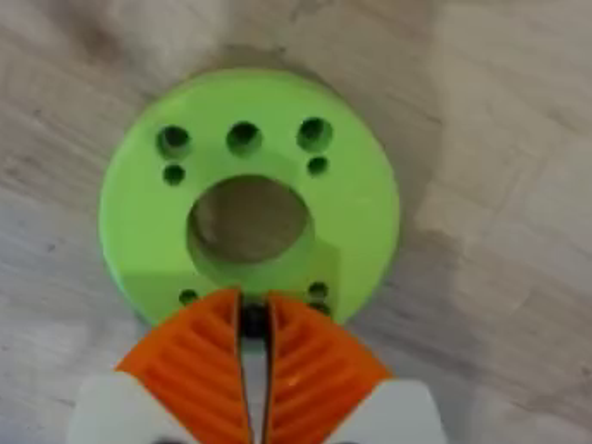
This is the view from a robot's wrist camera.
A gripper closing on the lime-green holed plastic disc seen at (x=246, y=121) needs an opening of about 8.8 centimetres.
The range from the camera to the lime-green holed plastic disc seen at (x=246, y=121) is 17.7 centimetres.
